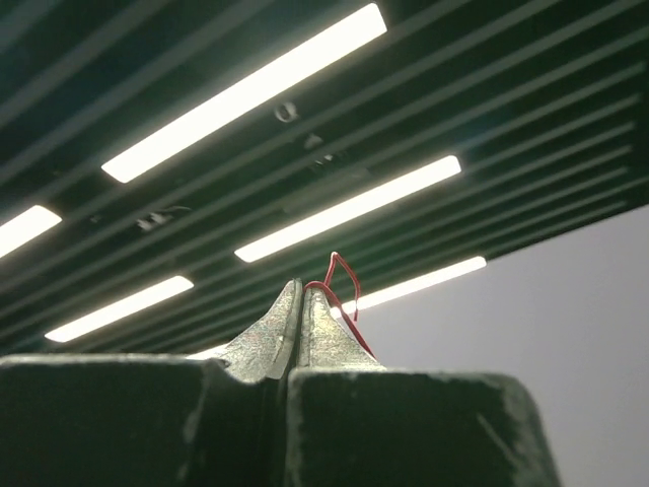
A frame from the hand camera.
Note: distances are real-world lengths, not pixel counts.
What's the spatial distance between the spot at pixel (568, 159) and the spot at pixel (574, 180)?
5.7 inches
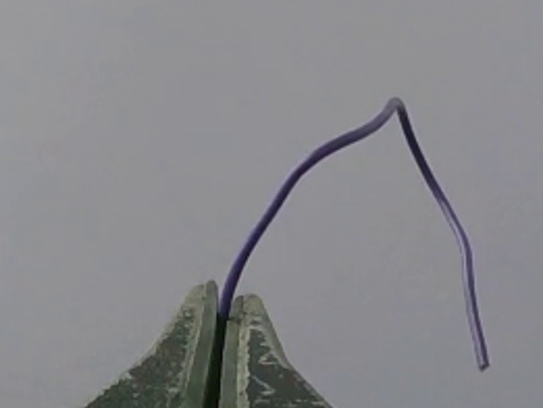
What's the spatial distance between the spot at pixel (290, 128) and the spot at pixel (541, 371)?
13.9 inches
